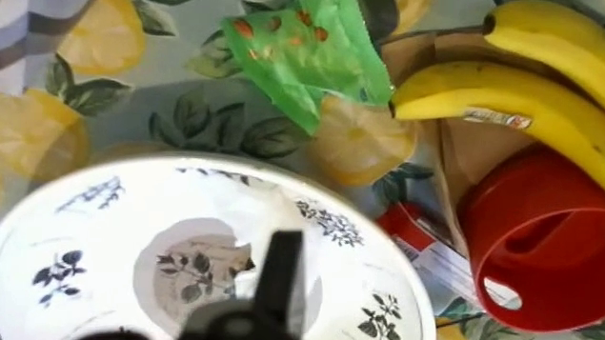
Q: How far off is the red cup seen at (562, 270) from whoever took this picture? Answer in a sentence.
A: The estimated depth of the red cup seen at (562, 270) from the camera is 52.0 centimeters.
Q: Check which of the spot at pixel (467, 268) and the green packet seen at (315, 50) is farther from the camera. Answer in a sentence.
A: Comparing the green packet seen at (315, 50) and the spot at pixel (467, 268), the more distant object is the spot at pixel (467, 268).
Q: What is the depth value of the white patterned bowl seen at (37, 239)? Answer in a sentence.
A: The camera sees the white patterned bowl seen at (37, 239) at a depth of 51.1 centimeters.
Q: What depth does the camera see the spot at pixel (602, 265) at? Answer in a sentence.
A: Measured from the camera, the spot at pixel (602, 265) is 49.9 centimeters away.
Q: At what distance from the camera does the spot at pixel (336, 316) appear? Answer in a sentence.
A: The depth of the spot at pixel (336, 316) is 57.0 centimeters.
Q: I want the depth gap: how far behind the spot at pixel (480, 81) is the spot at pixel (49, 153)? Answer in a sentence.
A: The depth of the spot at pixel (49, 153) minus the depth of the spot at pixel (480, 81) comes out to 10.0 centimeters.
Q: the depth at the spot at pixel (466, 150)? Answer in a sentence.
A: The distance between the lens and the spot at pixel (466, 150) is 46.9 centimeters.
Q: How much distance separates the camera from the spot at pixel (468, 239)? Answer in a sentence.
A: From where the picture was taken, the spot at pixel (468, 239) is about 46.6 centimeters away.
